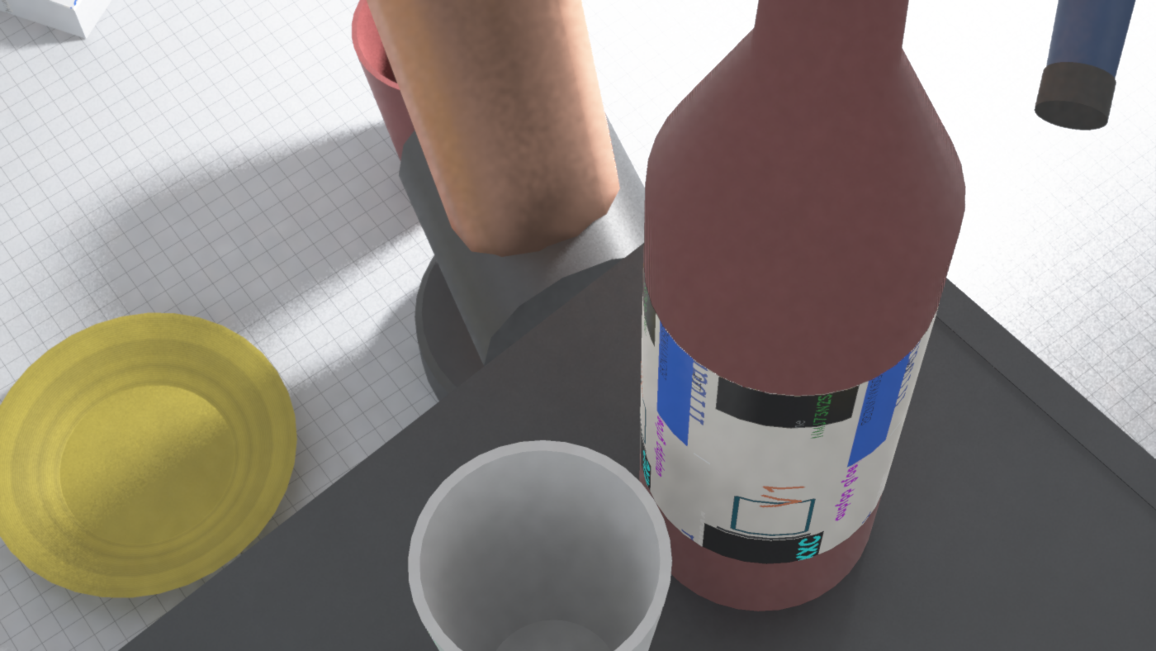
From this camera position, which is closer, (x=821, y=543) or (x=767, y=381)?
(x=767, y=381)

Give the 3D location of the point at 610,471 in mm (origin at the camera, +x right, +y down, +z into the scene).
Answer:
(9, 39, 495)

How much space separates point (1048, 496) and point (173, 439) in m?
0.506

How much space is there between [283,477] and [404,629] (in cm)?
35.6

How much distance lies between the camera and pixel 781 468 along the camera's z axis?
19.38 inches

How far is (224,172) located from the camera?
104.3cm

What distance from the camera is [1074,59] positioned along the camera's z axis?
2.468ft

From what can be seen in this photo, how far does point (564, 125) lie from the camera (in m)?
0.757

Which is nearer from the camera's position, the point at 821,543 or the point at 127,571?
the point at 821,543

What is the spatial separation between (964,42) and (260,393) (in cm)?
45.0

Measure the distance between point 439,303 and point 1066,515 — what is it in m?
0.431

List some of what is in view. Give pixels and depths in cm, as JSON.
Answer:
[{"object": "plate", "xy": [143, 454], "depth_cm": 95.5}]

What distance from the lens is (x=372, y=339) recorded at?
990 mm

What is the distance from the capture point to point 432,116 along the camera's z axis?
74.4cm

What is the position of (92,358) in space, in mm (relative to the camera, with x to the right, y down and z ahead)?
(-253, 17, 971)

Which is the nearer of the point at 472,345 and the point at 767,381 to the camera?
the point at 767,381

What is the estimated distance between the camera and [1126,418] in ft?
3.142

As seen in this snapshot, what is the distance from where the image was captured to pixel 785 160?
399 mm
